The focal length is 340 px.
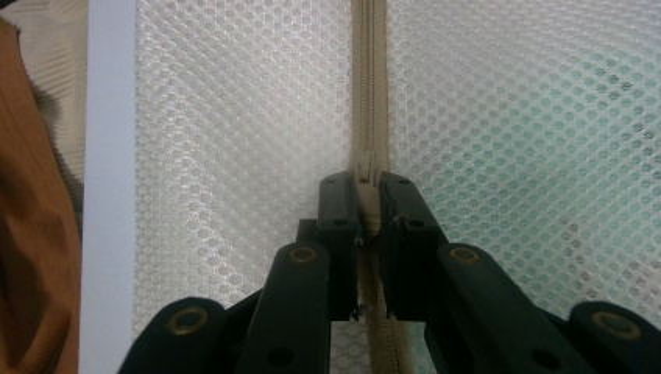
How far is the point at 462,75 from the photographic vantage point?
0.121m

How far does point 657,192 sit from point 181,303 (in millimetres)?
147

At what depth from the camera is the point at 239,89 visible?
0.120 m

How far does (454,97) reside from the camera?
0.392 feet

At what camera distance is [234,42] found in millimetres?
120

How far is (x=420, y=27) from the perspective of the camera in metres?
0.122

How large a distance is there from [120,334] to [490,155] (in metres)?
0.141

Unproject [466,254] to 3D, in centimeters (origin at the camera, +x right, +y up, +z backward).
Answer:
(2.8, -1.4, -6.9)

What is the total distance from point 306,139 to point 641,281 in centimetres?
12.2

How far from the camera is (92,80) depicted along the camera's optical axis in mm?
122

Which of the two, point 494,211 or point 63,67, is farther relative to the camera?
point 63,67

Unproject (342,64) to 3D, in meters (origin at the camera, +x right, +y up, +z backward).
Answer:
(0.004, 0.041, -0.114)

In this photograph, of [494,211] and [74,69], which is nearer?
[494,211]

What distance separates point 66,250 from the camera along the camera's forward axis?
7.61 inches

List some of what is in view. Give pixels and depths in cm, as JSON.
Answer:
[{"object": "beige zipper", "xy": [371, 77], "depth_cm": 10.5}]

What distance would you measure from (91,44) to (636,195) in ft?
0.654

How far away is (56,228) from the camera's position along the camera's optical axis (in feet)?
0.628

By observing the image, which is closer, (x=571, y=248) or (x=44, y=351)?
(x=571, y=248)
